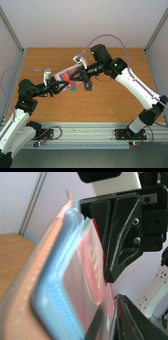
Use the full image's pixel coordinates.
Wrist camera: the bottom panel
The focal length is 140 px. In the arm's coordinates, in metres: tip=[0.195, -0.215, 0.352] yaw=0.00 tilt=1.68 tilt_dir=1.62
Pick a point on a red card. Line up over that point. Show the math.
Red card: pixel (90, 272)
Going straight down, the gripper lands at: (97, 302)
Offset right in the image ≈ -0.017 m
Offset up in the image ≈ -0.014 m (measured in the arm's xy plane; from this camera angle, the point appears above the landing spot)
Image right, in the arm's axes = (cos(yaw), sin(yaw)) = (cos(0.00), sin(0.00)) = (1.000, 0.000)
Image up, in the arm's axes = (-sin(yaw), cos(yaw)) = (0.000, 1.000)
Move = offset right · image right + offset up · image up = -0.017 · (1.000, 0.000) + (-0.014) · (0.000, 1.000) = (-0.017, -0.014) m
Target = tip + move = (0.195, -0.215) + (-0.017, -0.014) = (0.178, -0.229) m
Distance to move = √((-0.017)² + (-0.014)²) = 0.022 m
Lined up before moving (within 0.02 m)? 0.022 ≥ 0.02, so no
